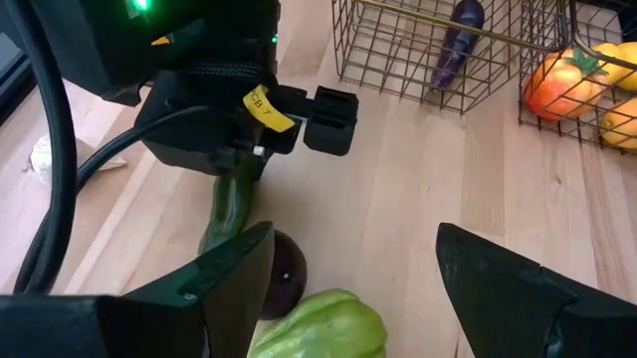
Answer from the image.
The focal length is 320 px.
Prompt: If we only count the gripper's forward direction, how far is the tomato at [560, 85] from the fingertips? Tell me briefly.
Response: Something like 26.1 centimeters.

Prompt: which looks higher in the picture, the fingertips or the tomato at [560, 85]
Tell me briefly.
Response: In the picture, the tomato at [560, 85] appears higher than the fingertips.

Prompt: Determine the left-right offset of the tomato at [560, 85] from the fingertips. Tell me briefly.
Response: Should be 24.5 centimeters to the right.

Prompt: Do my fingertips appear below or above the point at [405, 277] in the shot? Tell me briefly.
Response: The fingertips appear above the point at [405, 277] in the shot.

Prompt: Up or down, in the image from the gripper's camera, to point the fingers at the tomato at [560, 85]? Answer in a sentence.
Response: I'd say up.

